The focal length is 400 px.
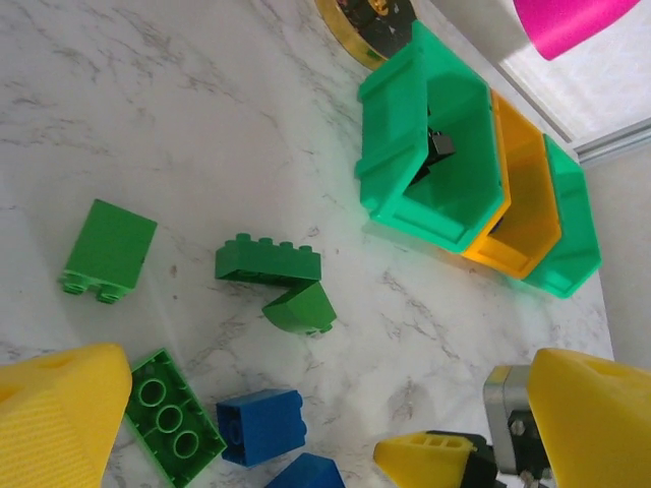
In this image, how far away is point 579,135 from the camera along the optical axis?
83.0 centimetres

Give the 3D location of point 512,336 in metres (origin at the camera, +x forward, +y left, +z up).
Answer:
(0.471, -0.224, -0.112)

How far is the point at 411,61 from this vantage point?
13.56 inches

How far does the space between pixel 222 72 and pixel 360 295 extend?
0.206 metres

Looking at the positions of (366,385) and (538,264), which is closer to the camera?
(366,385)

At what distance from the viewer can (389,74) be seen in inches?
14.38

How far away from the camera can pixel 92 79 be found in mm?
238

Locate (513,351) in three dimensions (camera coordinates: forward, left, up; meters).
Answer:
(0.464, -0.221, -0.128)

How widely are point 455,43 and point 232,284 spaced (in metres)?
0.522

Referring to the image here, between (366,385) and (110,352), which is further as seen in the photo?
(366,385)

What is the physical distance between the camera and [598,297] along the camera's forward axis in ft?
2.278

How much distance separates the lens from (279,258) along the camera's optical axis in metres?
0.253

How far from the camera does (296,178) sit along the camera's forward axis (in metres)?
0.321

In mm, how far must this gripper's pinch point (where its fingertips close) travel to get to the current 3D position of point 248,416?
141

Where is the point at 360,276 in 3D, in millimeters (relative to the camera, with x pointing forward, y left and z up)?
(338, -31, -29)

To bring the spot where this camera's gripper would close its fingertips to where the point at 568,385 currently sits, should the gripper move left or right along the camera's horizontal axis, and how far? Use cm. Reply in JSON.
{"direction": "right", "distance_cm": 5.1}

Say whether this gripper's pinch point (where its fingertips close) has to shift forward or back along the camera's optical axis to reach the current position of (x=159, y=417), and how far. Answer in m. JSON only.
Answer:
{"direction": "forward", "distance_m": 0.100}

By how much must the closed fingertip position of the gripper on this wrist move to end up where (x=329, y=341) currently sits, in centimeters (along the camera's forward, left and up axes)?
(20.5, -0.3, -4.5)

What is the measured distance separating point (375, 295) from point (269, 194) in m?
0.126

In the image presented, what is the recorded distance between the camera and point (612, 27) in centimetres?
60.6

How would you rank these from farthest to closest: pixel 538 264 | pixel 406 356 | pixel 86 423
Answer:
pixel 538 264, pixel 406 356, pixel 86 423

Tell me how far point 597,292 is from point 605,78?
0.377 m

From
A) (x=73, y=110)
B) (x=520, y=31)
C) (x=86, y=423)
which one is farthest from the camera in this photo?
(x=520, y=31)

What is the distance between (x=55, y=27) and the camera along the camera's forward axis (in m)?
0.233

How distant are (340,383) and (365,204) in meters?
0.155

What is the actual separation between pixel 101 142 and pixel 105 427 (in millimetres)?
197

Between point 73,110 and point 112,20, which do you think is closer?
point 73,110
